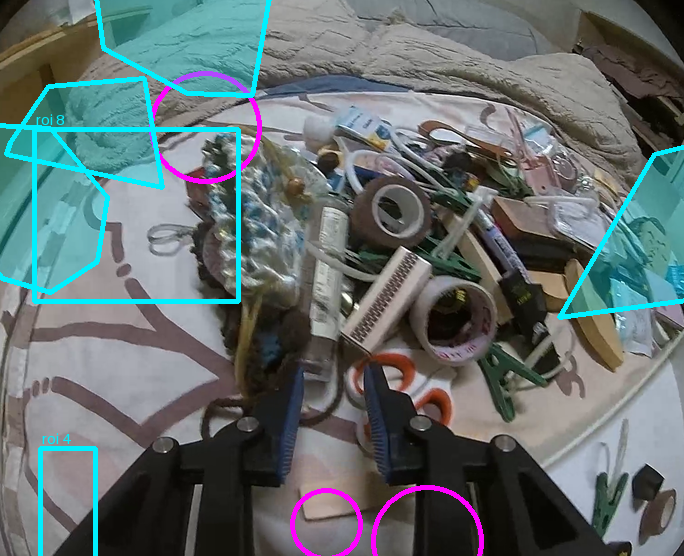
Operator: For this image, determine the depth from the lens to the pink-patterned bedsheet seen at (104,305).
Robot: About 0.140 m.
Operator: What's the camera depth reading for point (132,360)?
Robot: About 0.124 m.
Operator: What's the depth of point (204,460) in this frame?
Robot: About 0.057 m.
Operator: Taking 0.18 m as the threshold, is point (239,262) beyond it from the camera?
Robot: Nope.
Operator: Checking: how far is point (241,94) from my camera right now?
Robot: About 0.349 m.
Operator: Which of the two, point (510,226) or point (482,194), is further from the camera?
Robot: Point (482,194).
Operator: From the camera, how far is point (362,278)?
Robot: About 0.145 m.
